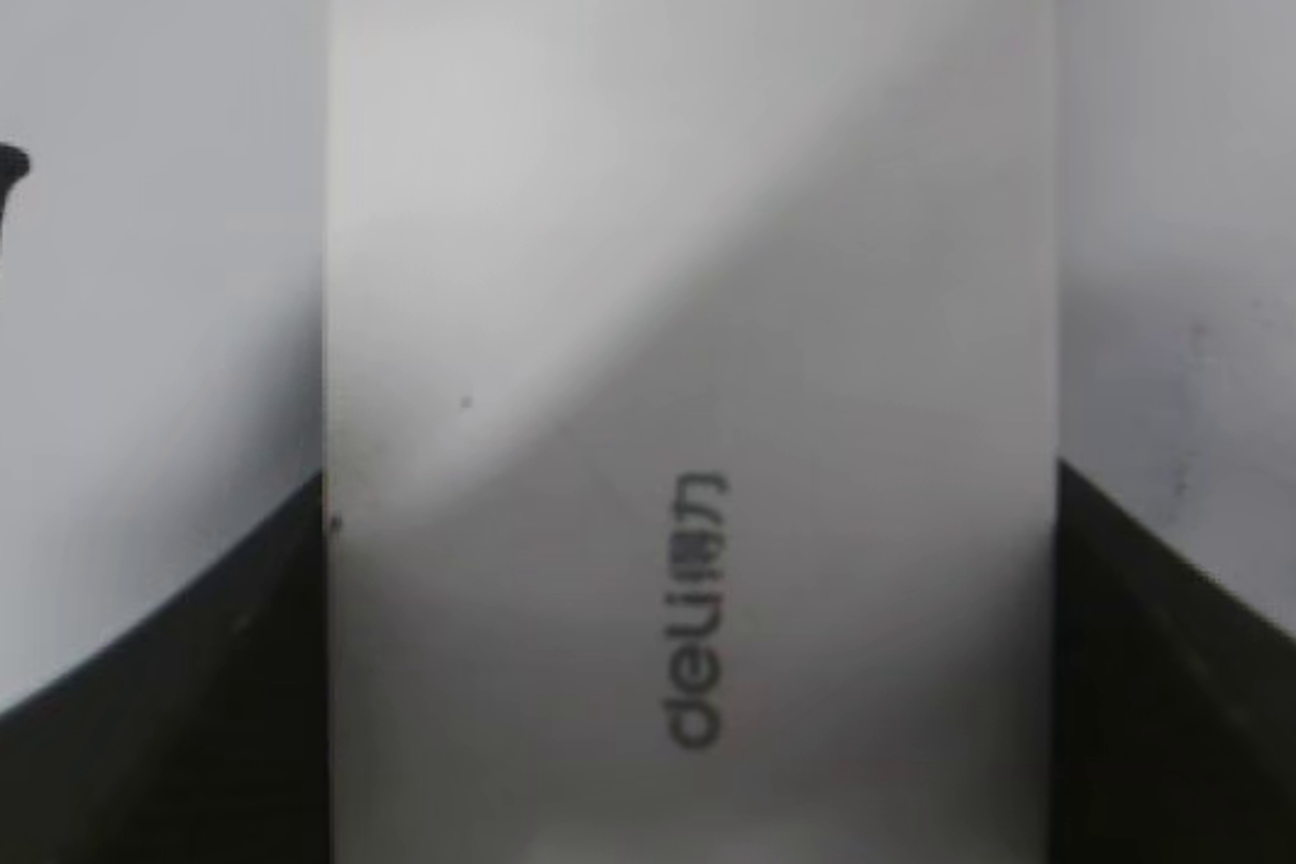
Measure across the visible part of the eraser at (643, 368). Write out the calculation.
Actual span ≈ 6.1 cm
Edges: (325, 368), (1055, 368)
Apparent span = 1055 − 325 = 730 px
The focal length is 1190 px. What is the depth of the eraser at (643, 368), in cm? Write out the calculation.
Distance = focal length × actual span ÷ apparent span = 1190 × 6.1 ÷ 730 = 9.9 cm
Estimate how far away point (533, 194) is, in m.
0.10
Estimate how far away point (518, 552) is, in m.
0.10
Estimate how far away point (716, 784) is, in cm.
9.9
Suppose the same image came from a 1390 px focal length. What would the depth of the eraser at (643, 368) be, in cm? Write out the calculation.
Distance = focal length × actual span ÷ apparent span = 1390 × 6.1 ÷ 730 = 11.6 cm
